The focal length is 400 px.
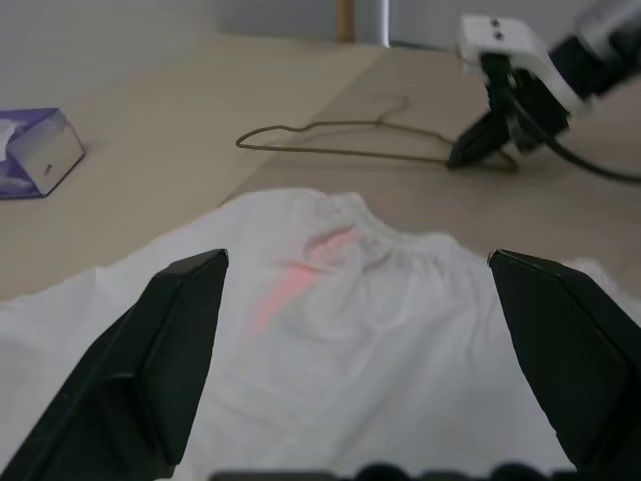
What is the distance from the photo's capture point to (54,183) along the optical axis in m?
0.409

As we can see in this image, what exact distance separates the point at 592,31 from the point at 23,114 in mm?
506

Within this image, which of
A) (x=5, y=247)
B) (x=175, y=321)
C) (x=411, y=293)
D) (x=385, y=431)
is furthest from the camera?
(x=5, y=247)

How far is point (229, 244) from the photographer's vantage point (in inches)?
11.05

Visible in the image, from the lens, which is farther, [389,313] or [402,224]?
[402,224]

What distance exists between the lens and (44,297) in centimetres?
28.1

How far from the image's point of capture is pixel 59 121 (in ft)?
1.401

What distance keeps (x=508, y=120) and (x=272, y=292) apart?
9.39 inches

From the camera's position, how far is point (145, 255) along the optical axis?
0.995 feet

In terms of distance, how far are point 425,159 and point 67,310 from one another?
0.327 meters

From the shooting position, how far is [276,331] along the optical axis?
22.8 cm

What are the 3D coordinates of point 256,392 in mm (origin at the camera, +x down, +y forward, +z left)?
(79, 206, 34)

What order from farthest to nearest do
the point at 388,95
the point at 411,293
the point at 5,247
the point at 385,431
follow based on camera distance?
the point at 388,95 → the point at 5,247 → the point at 411,293 → the point at 385,431

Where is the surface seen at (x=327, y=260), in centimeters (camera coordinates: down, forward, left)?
(1.2, 26.1, -0.4)

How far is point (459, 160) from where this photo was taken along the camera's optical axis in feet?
1.202

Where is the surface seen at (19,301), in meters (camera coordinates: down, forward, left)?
(0.043, 0.281, 0.218)

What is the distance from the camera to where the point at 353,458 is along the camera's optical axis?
0.184 m

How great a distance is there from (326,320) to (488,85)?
0.226 m

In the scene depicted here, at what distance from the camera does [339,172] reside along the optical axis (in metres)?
0.380

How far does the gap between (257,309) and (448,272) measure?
0.129 meters

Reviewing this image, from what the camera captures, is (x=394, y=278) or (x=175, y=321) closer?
(x=175, y=321)

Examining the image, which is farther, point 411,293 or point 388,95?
point 388,95

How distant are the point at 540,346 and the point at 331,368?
14.3 centimetres
